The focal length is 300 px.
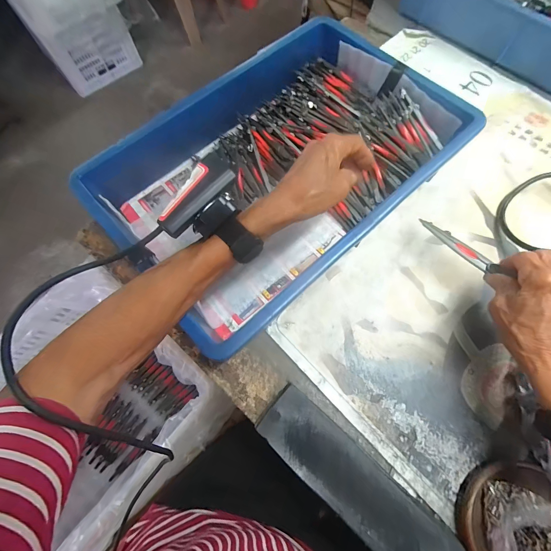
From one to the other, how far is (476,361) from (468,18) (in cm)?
53.0

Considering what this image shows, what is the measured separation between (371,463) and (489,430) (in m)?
0.133

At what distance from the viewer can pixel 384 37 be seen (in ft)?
1.703

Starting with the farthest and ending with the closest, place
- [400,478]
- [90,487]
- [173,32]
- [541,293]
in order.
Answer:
[173,32], [90,487], [400,478], [541,293]

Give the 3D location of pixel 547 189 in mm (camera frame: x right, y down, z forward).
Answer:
(372, -117, 406)

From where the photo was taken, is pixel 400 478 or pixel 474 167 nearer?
pixel 400 478

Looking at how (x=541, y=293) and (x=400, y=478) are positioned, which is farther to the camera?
(x=400, y=478)

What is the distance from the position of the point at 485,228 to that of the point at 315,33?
368mm

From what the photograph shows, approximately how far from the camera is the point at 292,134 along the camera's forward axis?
41.9 centimetres

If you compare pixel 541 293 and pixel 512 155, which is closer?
pixel 541 293

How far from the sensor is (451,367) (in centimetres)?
33.6

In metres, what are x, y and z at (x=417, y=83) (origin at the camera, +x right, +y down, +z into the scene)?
(0.185, -0.249, 0.385)

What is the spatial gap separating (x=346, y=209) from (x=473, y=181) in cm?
19.4

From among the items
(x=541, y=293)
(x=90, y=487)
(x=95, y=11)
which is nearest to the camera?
(x=541, y=293)

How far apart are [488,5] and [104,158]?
59.6 cm

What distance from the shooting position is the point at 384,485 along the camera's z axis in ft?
0.937

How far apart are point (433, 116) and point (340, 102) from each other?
12.4 cm

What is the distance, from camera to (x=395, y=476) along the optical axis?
0.298 meters

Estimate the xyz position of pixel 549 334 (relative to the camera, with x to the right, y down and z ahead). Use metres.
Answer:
(0.231, 0.050, 0.250)

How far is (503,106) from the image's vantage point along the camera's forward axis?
1.501 ft

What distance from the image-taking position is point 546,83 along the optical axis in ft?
1.498

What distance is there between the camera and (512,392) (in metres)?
0.320

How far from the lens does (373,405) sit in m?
0.322
